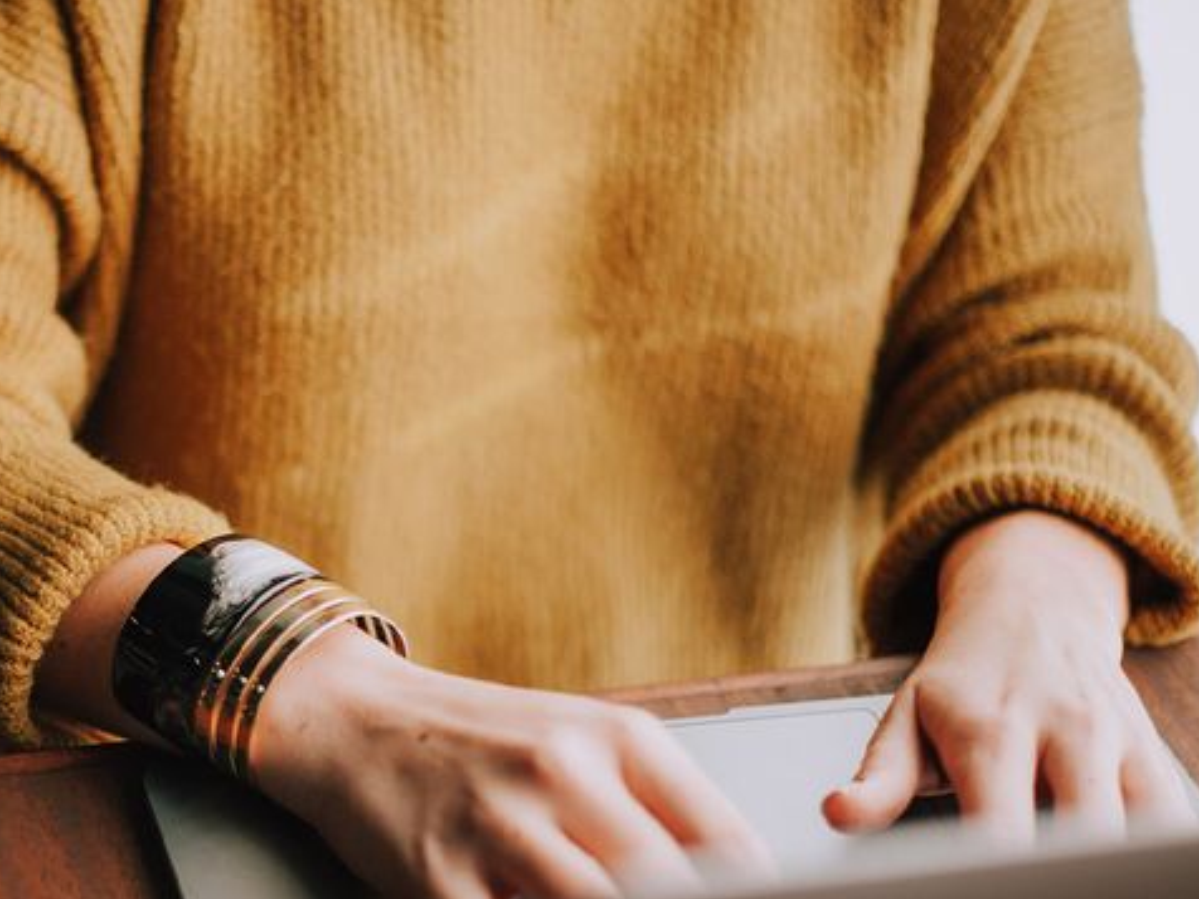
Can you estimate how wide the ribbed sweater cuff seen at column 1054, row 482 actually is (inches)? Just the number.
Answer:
4.0
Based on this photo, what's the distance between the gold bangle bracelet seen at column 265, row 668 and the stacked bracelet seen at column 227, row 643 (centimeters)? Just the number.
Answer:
1.4
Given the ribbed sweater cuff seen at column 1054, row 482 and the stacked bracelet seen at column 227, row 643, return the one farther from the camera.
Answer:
ribbed sweater cuff
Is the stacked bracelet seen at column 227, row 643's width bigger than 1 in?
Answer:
Yes
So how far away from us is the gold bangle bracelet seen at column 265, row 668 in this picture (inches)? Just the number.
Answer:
28.5
